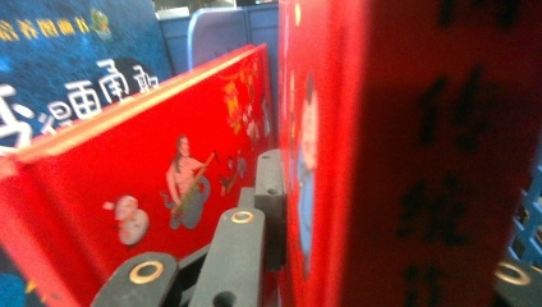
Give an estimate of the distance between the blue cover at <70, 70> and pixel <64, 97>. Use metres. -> 0.015 meters
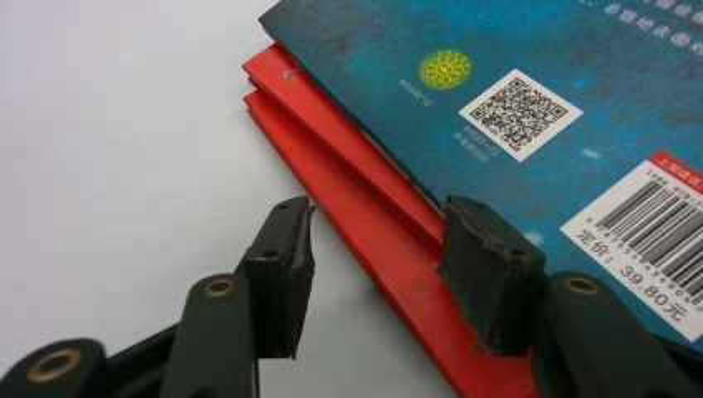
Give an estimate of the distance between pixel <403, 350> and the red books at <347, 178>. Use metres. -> 0.065 meters
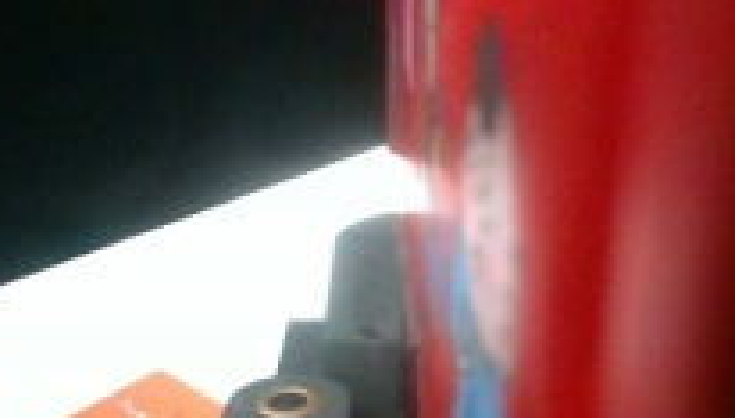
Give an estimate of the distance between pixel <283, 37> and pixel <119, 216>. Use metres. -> 0.413 meters
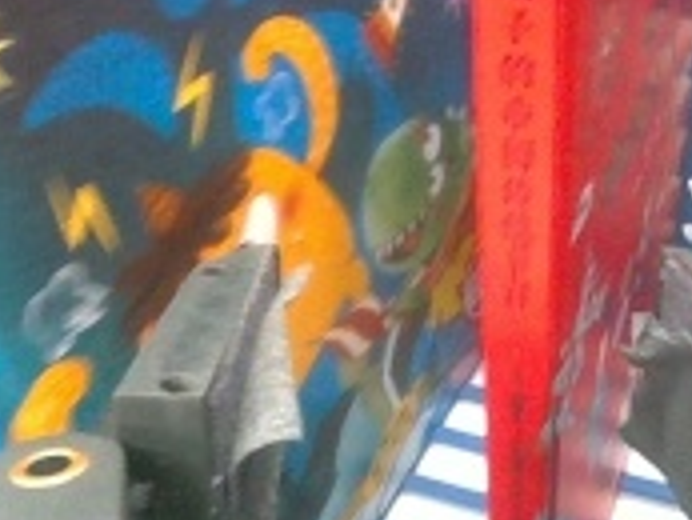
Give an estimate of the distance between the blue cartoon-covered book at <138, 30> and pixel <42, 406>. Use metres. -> 0.071 meters
